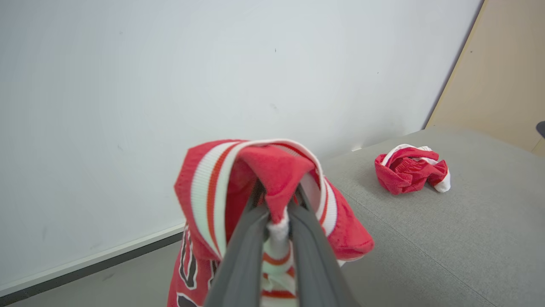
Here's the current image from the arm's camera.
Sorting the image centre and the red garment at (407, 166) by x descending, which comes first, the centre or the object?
The object
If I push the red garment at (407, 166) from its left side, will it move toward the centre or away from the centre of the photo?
Away from the centre
